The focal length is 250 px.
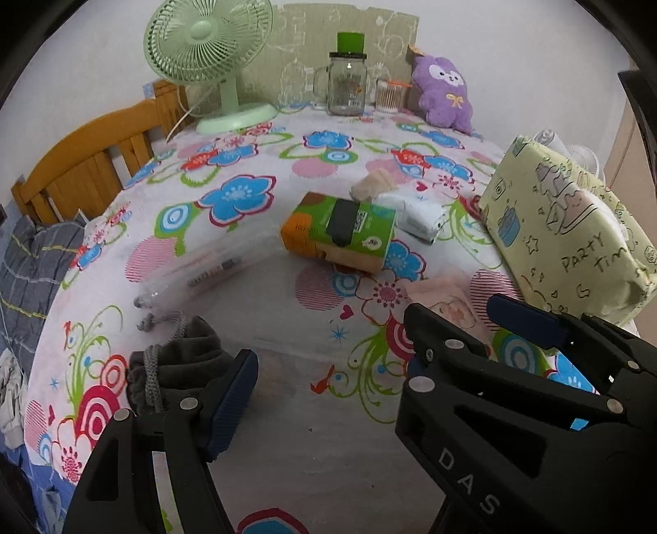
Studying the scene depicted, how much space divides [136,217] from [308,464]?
290 mm

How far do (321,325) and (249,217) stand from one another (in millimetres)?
123

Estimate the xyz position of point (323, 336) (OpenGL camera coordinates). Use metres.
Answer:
(-0.005, -0.028, -0.143)

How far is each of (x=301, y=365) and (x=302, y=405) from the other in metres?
0.023

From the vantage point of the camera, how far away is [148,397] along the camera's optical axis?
0.272 ft

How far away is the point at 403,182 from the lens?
0.829ft

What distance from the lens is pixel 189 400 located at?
71 millimetres

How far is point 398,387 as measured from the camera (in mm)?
125

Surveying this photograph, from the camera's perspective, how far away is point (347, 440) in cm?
10.9

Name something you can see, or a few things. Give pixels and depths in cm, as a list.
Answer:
- green tissue pack [341,230]: 16.3 cm
- grey drawstring pouch [177,362]: 9.9 cm
- rolled white cloth [419,214]: 18.2 cm

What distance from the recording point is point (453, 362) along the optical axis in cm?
7.1

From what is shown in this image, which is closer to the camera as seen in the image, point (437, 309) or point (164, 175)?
point (437, 309)

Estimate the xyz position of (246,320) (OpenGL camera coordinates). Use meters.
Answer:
(-0.052, -0.020, -0.148)

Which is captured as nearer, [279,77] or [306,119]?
[306,119]

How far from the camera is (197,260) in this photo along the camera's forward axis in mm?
148

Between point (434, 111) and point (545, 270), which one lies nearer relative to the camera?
point (545, 270)

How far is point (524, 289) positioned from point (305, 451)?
0.622 feet

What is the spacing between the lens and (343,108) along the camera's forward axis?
1.323 feet
